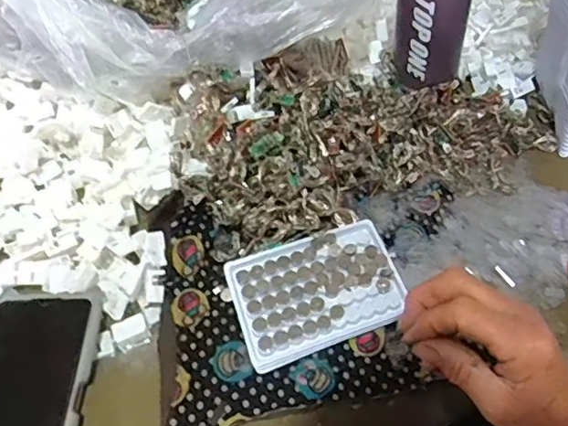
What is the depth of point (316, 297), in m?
0.430
